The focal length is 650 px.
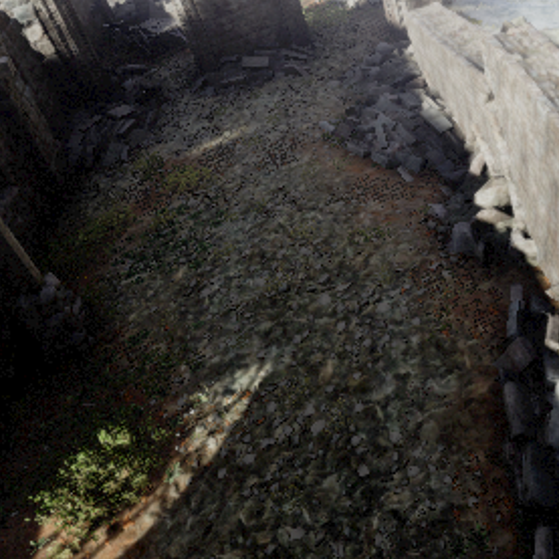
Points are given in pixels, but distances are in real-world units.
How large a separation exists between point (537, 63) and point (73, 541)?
27.3ft

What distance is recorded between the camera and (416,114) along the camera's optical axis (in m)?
13.4

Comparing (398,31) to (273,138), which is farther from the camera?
(398,31)

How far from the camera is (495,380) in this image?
320 inches

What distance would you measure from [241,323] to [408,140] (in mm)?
5282

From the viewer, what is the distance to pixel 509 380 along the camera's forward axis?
7.93 m

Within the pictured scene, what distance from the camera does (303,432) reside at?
8640 millimetres

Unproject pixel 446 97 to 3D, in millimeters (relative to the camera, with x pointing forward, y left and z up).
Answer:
(13250, -3630, 3929)

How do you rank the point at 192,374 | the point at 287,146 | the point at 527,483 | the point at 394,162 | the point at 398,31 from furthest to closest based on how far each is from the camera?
1. the point at 398,31
2. the point at 287,146
3. the point at 394,162
4. the point at 192,374
5. the point at 527,483

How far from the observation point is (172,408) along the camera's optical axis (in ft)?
32.0

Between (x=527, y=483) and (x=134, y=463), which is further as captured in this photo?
(x=134, y=463)

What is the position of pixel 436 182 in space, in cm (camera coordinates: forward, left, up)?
(1194, -301, 184)

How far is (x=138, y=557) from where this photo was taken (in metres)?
8.30

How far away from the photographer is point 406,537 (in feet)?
23.7

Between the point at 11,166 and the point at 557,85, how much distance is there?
10.9 meters

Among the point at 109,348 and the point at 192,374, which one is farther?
the point at 109,348

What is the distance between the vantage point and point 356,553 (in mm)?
7333

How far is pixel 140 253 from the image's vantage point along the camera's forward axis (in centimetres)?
1295

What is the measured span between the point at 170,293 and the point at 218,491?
4072 mm

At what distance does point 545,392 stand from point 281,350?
383 centimetres

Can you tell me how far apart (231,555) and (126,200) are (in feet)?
28.8

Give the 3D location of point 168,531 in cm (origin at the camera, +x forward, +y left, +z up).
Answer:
(839, 116, -275)

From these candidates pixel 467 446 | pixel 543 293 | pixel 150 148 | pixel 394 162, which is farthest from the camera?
pixel 150 148
